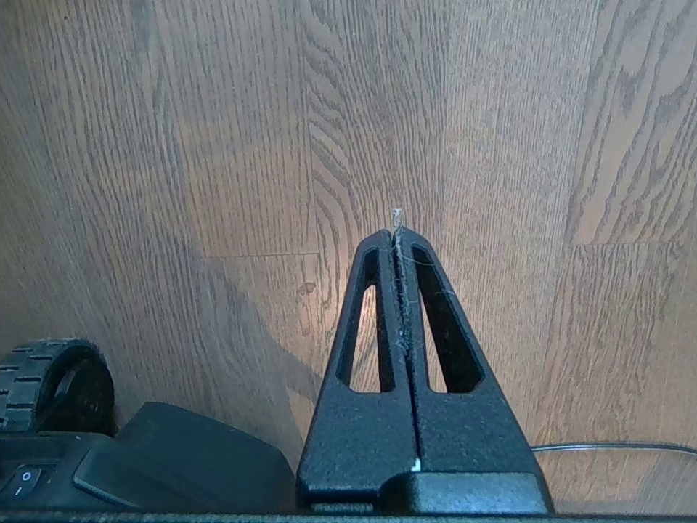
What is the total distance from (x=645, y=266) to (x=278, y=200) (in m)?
0.379

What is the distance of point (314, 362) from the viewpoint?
0.537 m

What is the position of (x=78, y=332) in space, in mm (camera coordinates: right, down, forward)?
(-304, 80, 530)

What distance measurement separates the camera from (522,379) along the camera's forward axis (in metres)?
0.531

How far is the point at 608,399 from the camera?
53.9 cm

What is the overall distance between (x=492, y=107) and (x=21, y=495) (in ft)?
1.555

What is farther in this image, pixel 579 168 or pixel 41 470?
pixel 579 168

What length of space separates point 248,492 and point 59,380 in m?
0.216

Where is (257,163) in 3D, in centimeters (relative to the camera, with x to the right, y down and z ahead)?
(-8.6, -9.3, 44.6)

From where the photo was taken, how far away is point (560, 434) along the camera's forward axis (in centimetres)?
56.2

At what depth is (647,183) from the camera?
441 mm

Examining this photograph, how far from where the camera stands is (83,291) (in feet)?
1.670

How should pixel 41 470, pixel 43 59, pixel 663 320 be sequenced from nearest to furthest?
pixel 41 470
pixel 43 59
pixel 663 320

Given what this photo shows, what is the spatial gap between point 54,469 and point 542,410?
48.8 centimetres

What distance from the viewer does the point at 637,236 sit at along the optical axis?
461 millimetres

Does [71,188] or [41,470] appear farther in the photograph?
[71,188]

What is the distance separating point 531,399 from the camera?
0.542 m

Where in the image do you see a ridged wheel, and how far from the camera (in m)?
[35, 378], 0.435 m
